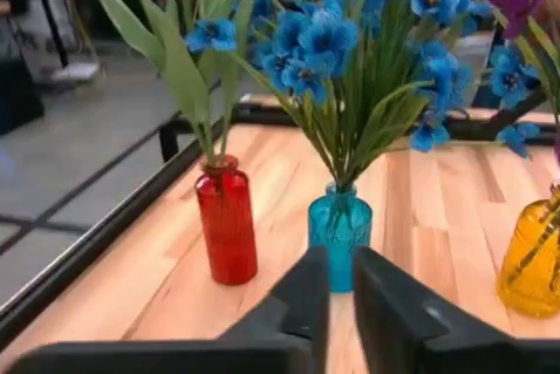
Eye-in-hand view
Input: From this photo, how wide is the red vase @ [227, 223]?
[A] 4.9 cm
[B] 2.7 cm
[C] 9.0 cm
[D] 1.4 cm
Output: [A]
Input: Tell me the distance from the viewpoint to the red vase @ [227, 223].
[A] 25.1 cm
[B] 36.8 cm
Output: [B]
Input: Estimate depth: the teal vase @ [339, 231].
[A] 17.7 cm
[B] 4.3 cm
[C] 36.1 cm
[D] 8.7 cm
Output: [C]
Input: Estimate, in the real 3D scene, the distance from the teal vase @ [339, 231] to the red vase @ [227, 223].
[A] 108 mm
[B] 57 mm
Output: [A]
